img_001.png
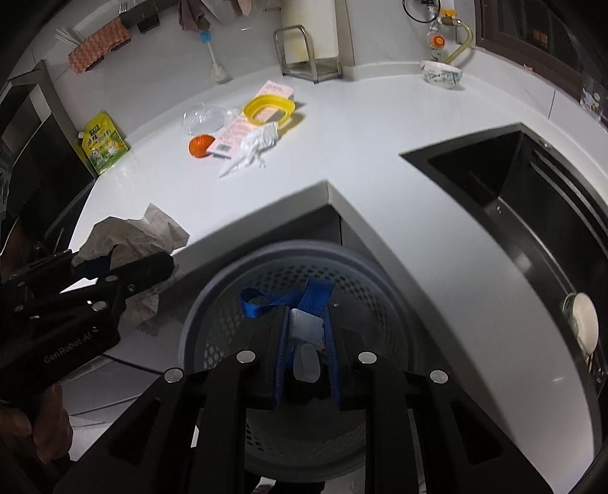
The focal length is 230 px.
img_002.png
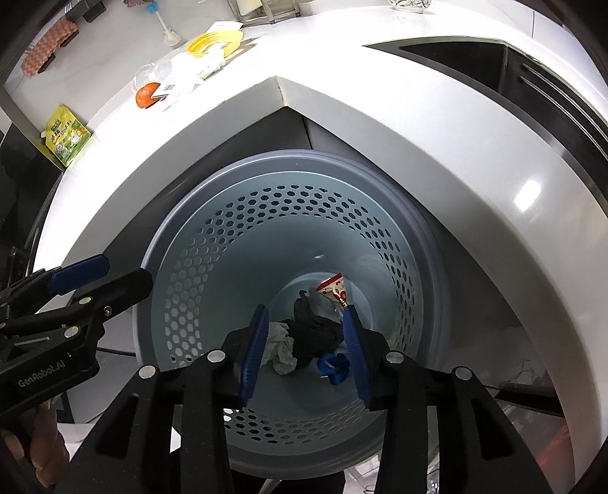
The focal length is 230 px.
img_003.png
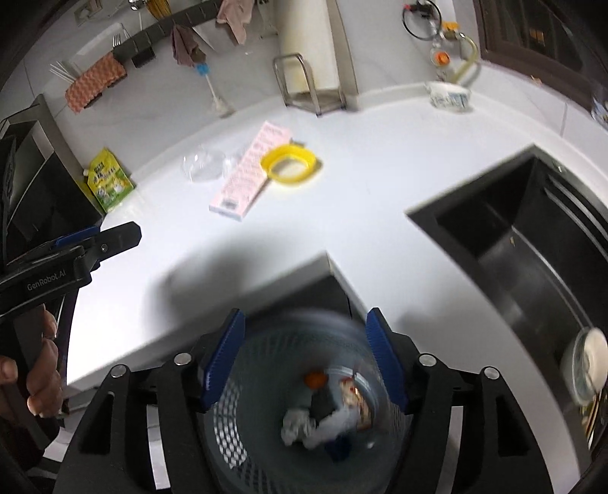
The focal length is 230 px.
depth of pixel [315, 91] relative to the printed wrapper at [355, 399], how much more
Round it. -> about 7 centimeters
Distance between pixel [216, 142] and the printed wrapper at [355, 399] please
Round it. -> about 68 centimeters
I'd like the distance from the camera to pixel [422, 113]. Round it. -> about 40 centimeters
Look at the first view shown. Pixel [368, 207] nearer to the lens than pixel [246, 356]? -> no
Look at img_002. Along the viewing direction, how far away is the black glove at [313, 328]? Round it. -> about 36 centimeters
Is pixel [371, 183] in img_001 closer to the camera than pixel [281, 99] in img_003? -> yes
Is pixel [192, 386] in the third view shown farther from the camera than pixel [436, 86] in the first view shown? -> no
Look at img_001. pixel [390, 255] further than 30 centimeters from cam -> no
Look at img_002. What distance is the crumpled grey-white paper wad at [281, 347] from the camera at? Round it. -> about 33 centimeters
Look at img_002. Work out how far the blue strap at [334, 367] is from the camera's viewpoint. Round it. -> about 31 centimeters
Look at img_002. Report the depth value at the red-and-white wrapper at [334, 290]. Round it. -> about 36 centimeters
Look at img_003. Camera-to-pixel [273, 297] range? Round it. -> about 25 centimeters
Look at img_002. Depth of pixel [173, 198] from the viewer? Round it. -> about 20 centimeters
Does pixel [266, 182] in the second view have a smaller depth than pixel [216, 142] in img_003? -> yes
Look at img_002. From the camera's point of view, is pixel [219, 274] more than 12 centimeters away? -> yes
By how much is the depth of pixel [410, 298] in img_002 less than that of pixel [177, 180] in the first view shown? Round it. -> 13 centimeters
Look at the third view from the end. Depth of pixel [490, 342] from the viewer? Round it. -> about 12 centimeters
